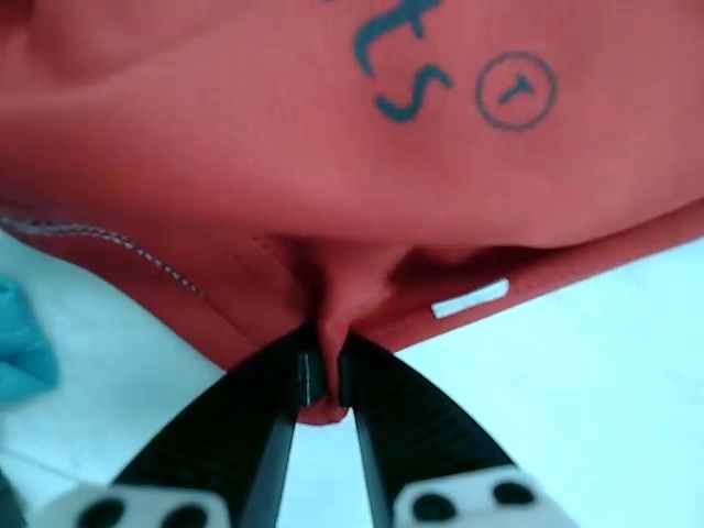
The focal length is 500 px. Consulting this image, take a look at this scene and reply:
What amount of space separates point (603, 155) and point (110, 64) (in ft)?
0.37

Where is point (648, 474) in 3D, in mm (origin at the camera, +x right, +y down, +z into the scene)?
(91, 64, 148)

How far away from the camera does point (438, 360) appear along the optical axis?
13.5 cm

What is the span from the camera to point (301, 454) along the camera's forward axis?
13.8 centimetres

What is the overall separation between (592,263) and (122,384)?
0.407 ft

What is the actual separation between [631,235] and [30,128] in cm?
14.2

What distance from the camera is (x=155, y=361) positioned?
0.13 m

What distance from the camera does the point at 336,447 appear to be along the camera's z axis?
0.450ft

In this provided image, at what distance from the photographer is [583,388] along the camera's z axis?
14.0 centimetres

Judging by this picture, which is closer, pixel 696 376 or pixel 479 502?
pixel 479 502

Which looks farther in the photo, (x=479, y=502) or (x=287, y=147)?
(x=287, y=147)

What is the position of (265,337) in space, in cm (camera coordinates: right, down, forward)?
(-1.9, 2.0, 12.8)

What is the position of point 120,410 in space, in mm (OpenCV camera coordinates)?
(-57, 40, 130)

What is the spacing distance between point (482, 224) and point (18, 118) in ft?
0.34

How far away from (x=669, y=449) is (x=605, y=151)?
89 millimetres

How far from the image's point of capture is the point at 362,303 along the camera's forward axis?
0.418ft

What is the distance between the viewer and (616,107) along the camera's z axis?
12.1cm

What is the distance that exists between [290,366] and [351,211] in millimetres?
38

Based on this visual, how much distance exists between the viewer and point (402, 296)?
131mm

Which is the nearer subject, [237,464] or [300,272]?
[237,464]

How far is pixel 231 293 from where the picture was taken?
0.406 feet
